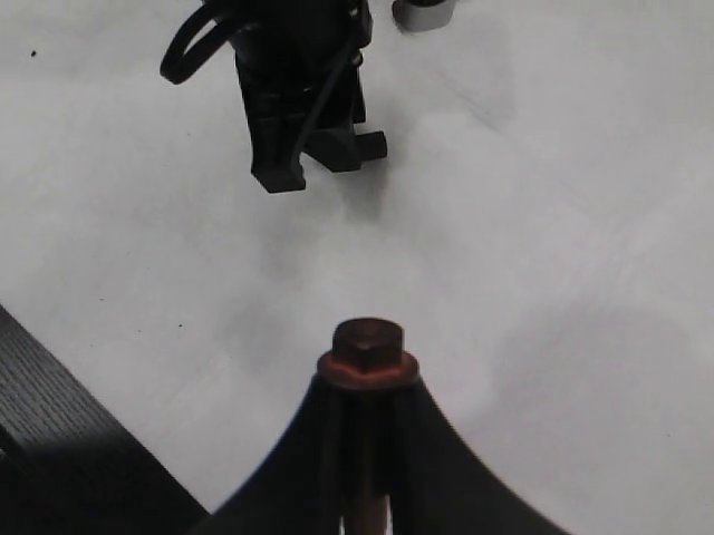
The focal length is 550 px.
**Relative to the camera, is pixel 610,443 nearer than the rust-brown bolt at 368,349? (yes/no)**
No.

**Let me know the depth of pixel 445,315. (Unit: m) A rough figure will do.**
Pixel 445,315 sits about 0.36 m away.

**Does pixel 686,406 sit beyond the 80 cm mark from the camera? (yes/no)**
No.

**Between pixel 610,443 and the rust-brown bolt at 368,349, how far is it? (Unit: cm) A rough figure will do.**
It comes to 32 cm.

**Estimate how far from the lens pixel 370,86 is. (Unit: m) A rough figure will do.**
Around 0.38 m.

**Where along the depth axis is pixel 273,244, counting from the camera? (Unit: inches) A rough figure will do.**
Estimated at 14 in.

